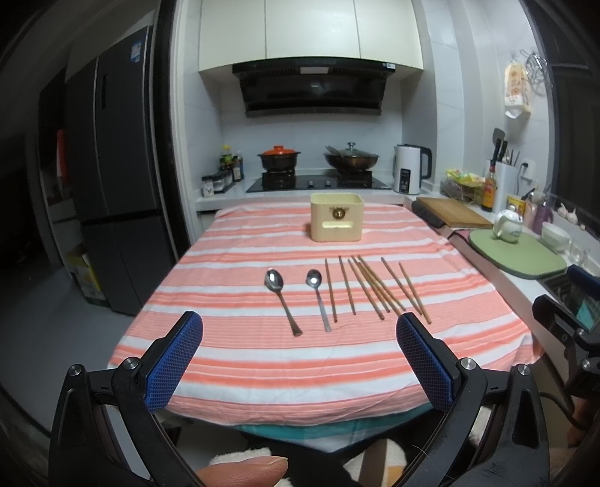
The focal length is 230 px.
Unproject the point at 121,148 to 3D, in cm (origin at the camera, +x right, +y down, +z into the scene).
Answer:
(-92.2, -52.1, 86.2)

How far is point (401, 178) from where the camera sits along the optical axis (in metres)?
1.003

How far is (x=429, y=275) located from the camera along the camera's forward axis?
517mm

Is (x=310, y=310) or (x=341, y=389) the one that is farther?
(x=310, y=310)

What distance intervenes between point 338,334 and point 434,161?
1119 millimetres

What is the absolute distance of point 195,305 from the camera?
0.463m

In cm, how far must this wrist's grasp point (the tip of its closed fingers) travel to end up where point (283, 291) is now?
38.0

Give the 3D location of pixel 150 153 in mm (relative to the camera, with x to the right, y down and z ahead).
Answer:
(-713, -454, 884)

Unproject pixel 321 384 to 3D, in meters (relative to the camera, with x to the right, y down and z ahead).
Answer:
(0.034, 0.196, 0.290)

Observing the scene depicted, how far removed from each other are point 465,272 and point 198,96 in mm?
1421

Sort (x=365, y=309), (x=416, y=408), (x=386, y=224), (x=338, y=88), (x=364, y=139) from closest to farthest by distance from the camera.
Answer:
(x=416, y=408)
(x=365, y=309)
(x=386, y=224)
(x=338, y=88)
(x=364, y=139)

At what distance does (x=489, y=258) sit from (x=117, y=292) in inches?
78.64

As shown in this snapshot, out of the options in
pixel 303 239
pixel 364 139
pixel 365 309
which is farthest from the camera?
pixel 364 139

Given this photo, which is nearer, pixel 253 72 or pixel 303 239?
pixel 303 239

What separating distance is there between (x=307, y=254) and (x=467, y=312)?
0.446m

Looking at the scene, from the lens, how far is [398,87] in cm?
123.4

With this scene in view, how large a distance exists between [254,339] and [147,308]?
280 mm

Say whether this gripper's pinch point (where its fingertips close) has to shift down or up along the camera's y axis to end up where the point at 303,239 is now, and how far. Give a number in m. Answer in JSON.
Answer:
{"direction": "up", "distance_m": 0.062}

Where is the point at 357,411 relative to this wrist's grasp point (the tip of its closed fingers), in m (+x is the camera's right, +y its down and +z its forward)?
(0.083, 0.192, 0.124)

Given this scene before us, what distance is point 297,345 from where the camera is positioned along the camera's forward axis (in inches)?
14.35

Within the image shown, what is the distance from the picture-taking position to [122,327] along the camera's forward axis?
1.271m

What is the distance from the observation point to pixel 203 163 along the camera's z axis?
114.1 centimetres

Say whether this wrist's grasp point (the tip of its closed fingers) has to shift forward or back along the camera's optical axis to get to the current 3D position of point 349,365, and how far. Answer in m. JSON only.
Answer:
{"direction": "forward", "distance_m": 0.187}

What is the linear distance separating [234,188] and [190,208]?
0.333m

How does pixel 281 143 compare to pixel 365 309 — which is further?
pixel 281 143

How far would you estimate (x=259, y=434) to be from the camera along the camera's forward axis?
0.860ft

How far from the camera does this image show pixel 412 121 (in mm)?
1195
